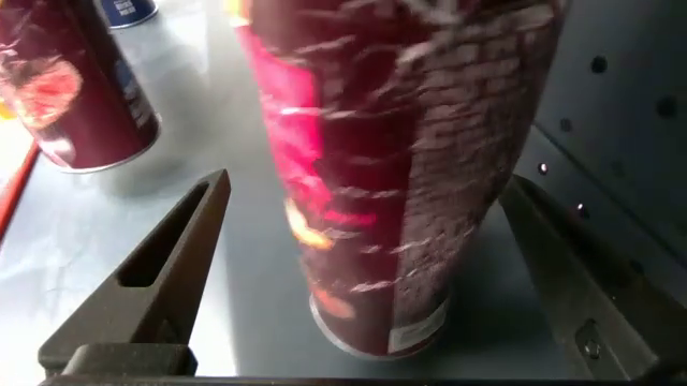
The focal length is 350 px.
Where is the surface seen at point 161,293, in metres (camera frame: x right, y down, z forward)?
(-0.039, 0.022, 0.076)

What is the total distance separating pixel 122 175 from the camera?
24.4 centimetres

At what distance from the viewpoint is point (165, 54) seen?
0.35 metres

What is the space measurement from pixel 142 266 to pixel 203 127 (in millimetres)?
206

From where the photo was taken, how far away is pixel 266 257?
0.634ft

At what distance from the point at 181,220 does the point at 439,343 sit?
4.85 inches

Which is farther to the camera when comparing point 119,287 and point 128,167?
point 128,167

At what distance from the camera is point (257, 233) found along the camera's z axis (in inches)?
8.02

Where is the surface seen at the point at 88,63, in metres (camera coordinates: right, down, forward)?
(-0.124, -0.063, 0.170)

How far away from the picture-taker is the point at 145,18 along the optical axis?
0.40m

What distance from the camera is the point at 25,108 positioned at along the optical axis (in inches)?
6.65

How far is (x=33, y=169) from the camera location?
257 millimetres

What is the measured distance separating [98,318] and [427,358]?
13.0cm

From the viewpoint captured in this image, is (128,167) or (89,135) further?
(128,167)

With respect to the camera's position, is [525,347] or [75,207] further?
[75,207]

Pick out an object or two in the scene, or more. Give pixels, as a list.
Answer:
- can [397,160]

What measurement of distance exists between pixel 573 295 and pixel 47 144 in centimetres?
24.0

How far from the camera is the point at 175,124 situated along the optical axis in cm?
27.4
